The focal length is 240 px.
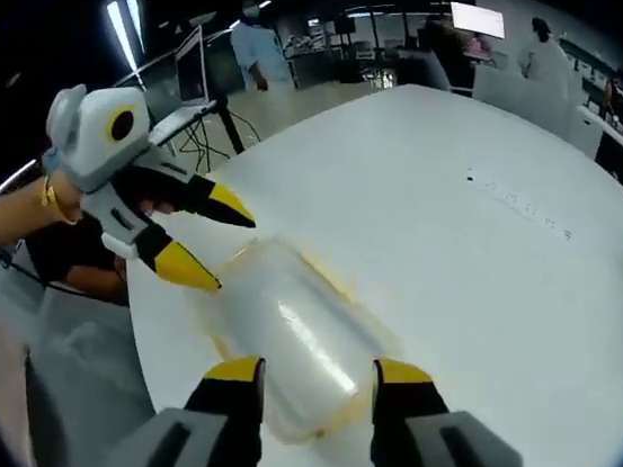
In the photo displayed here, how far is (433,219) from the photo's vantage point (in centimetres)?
29.7

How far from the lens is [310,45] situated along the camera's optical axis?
11.740 feet

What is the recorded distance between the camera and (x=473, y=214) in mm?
288

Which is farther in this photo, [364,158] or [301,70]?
[301,70]

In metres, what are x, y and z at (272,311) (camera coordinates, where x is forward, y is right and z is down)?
(0.258, -0.045, 0.088)

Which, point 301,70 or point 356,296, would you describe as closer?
point 356,296

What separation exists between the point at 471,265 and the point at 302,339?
0.21 metres

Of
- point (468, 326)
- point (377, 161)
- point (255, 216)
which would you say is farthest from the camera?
point (377, 161)

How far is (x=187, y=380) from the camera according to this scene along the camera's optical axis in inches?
8.27

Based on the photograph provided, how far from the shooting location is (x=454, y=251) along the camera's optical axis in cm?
25.6

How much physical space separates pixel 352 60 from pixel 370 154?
4.61m

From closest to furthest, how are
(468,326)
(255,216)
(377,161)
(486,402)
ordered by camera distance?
(486,402)
(468,326)
(255,216)
(377,161)

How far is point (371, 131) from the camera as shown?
0.53 metres

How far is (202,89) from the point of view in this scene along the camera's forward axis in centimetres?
50.4

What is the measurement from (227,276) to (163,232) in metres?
0.17

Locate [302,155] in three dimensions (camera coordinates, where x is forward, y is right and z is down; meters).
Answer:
(0.495, -0.020, -0.168)

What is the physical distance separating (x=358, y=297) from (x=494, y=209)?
256mm

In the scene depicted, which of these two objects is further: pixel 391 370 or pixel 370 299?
pixel 370 299

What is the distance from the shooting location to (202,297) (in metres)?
0.29

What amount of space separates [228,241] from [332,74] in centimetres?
490.1

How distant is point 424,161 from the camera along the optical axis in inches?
15.65

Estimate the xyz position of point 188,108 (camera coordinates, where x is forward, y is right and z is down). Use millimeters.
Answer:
(607, -390, -403)

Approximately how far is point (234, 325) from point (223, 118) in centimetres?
73.3
